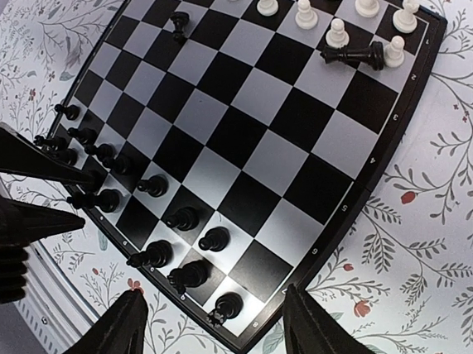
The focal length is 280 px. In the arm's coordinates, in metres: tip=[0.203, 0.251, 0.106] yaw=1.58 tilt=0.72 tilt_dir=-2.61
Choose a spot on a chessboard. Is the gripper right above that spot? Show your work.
Chessboard: at (275, 128)
Where the gripper would land: (264, 261)
Error right in the image ~ 0.011 m
Error up in the image ~ 0.083 m
Image right, in the arm's axes = (cos(yaw), sin(yaw)) = (cos(1.58), sin(1.58)) = (-0.009, 1.000)
Image up, in the arm's axes = (-sin(yaw), cos(yaw)) = (-1.000, -0.009)
Move = error right * image right + error up * image up = 0.011 * (-0.009, 1.000) + 0.083 * (-1.000, -0.009) = (-0.083, 0.010) m
Target = tip + move = (0.203, 0.251) + (-0.083, 0.010) = (0.120, 0.261) m
Length of the move = sqrt((-0.083)**2 + 0.010**2) = 0.084 m
Lined up (within 0.02 m)? 0.084 >= 0.02, so no
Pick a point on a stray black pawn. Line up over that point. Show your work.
Stray black pawn: at (179, 22)
Where the gripper would land: (264, 261)
Error right in the image ~ -0.053 m
Error up in the image ~ 0.176 m
Image right, in the arm's axes = (cos(yaw), sin(yaw)) = (cos(1.58), sin(1.58)) = (-0.009, 1.000)
Image up, in the arm's axes = (-sin(yaw), cos(yaw)) = (-1.000, -0.009)
Move = error right * image right + error up * image up = -0.053 * (-0.009, 1.000) + 0.176 * (-1.000, -0.009) = (-0.176, -0.055) m
Target = tip + move = (0.203, 0.251) + (-0.176, -0.055) = (0.027, 0.196) m
Length of the move = sqrt((-0.176)**2 + (-0.055)**2) = 0.184 m
Lined up to begin with (within 0.02 m)? 0.184 >= 0.02, so no
